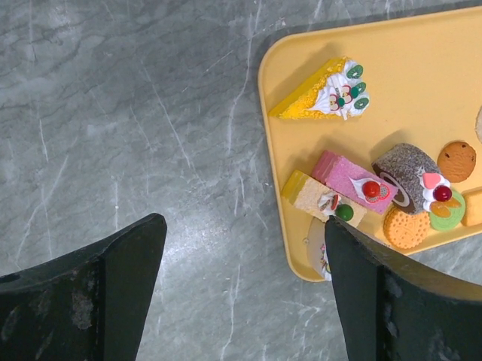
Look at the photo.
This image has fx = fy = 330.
With the yellow tray located at (440,59) as the reference, the yellow cake slice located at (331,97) lies to the left in the picture.
the on-screen vertical direction for getting the yellow cake slice to the pink cake is down
Horizontally in the image, the yellow tray located at (440,59) is, relative to the pink cake, to the right.
Looking at the image, the pink cake is positioned relative to the yellow tray located at (440,59) in this vertical direction: down.
